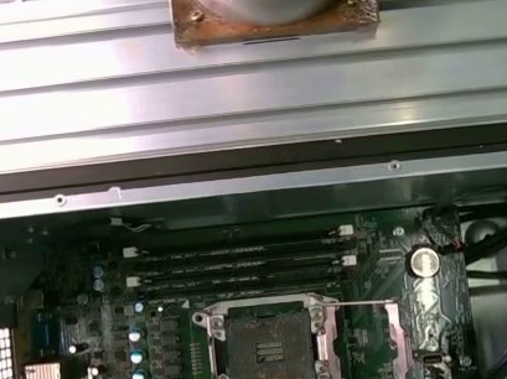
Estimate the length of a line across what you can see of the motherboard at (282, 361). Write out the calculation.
Actual size ≈ 30.0 cm
Opposite edges: (25, 368), (472, 356)
Apparent size = √((472 - 25)² + (368 - 356)²) = 447 px
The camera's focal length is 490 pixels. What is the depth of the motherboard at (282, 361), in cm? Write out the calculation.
Depth = focal length · actual size / apparent size = 490 · 30.0 / 447 = 32.9 cm
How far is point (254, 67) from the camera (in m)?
0.377
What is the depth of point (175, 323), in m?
0.343
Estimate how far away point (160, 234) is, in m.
0.348
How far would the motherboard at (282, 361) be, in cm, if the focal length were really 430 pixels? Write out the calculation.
Depth = focal length · actual size / apparent size = 430 · 30.0 / 447 = 28.9 cm
